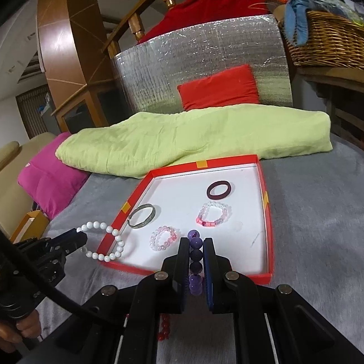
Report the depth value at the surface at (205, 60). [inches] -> approx. 30.1 inches
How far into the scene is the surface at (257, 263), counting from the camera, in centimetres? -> approx. 18.5 centimetres
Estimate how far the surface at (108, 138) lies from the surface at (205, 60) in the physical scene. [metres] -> approx. 0.671 metres
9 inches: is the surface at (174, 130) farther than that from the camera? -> yes
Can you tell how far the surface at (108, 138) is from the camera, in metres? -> approx. 0.559 metres
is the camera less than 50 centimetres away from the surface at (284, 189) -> yes
